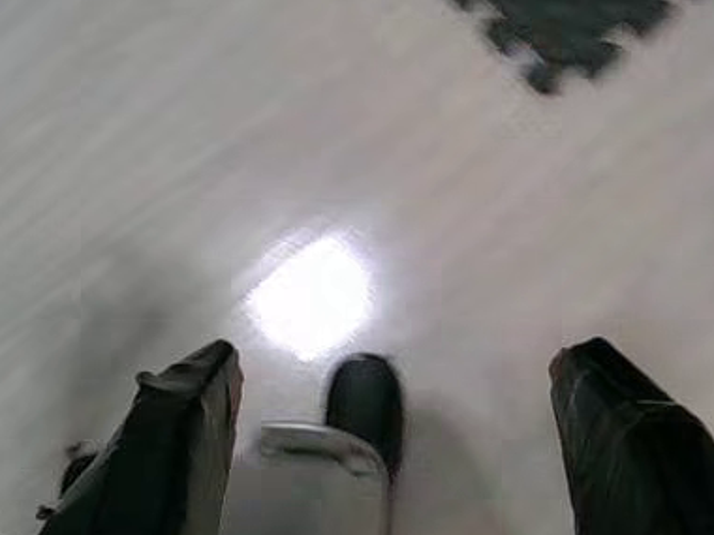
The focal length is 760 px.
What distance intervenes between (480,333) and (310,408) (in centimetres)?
16.3

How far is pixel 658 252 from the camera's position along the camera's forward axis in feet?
2.121

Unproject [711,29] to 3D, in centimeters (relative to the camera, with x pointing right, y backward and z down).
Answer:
(29.5, -65.2, -19.9)

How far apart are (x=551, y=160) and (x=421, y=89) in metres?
0.128

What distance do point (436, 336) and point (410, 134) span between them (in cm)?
17.8

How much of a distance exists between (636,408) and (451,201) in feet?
1.921

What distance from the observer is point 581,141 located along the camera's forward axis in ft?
2.152

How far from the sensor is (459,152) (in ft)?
2.187

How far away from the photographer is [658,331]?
647 mm

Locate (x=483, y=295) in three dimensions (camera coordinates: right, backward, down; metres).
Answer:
(0.107, -0.657, 0.024)

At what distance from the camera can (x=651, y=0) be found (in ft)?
2.127

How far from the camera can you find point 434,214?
0.663m

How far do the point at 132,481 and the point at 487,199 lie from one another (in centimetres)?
60.8

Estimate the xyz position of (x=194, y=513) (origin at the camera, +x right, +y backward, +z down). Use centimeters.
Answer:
(-1.6, -7.5, 2.5)

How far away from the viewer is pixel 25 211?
735mm

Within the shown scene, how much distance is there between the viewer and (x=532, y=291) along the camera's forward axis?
0.651 metres

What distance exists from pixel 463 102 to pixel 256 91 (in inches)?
7.37

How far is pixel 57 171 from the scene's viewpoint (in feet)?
2.404
